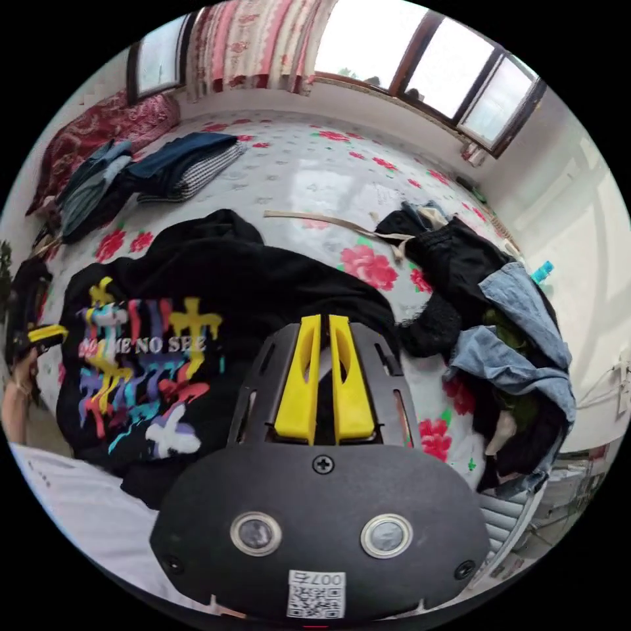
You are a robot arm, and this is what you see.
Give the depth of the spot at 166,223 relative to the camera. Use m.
Its depth is about 0.437 m.
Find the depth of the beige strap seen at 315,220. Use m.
0.524 m, roughly.
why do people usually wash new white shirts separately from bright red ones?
so the colour doesn't run
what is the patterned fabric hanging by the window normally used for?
it's a curtain, used to block out light and give some privacy.
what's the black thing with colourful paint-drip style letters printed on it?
it's a black piece of clothing that looks like a hoodie.
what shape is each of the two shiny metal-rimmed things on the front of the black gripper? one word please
round
